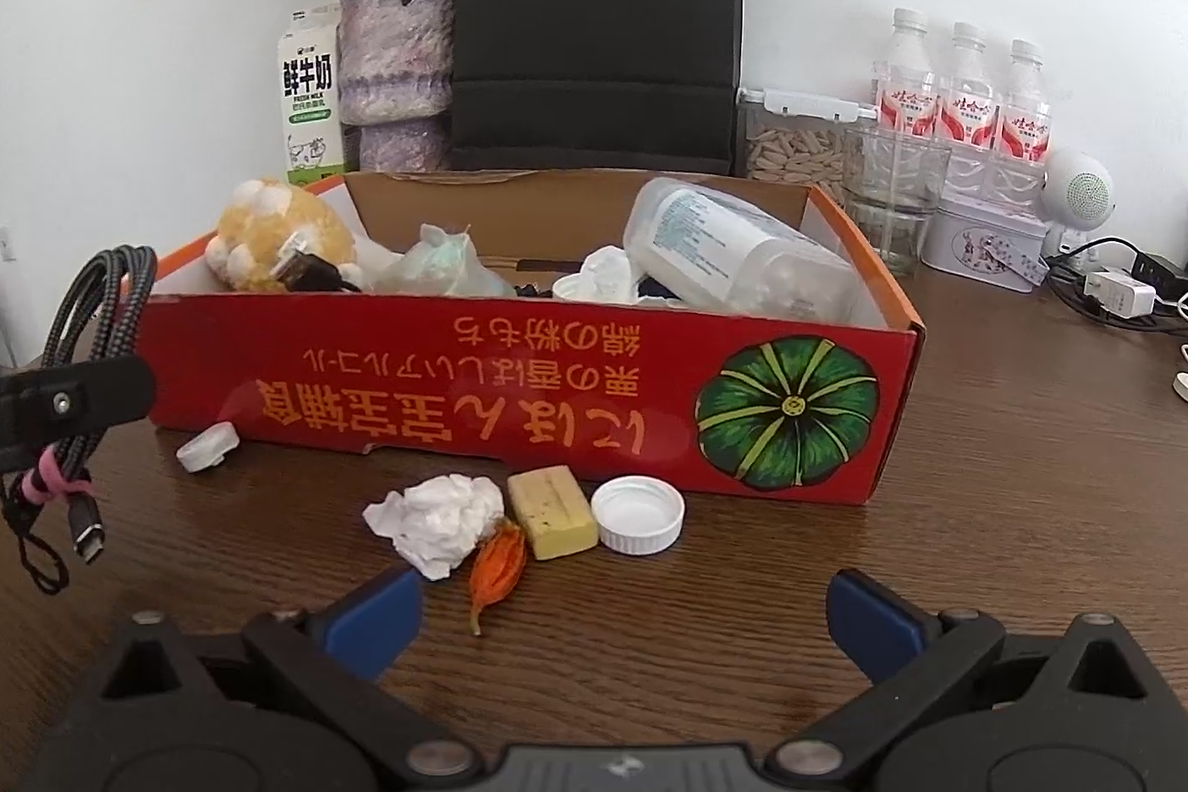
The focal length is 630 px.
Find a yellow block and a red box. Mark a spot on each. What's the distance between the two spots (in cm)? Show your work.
Yellow block: pixel (548, 502), depth ≈ 19.8 cm
Red box: pixel (712, 403), depth ≈ 19.8 cm
Difference in the image plane ≈ 6.1 cm
Depth difference = 19.8 − 19.8 = 0.0 cm
Total distance = √(difference in the image plane² + depth difference²) = √(6.1² + 0.0²) = 6.1 cm
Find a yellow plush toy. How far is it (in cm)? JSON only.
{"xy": [266, 211], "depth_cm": 22.4}
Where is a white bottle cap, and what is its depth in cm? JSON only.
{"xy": [210, 445], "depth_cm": 21.3}
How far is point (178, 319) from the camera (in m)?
0.203
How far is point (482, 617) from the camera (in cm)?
17.2
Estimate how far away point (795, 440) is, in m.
0.202
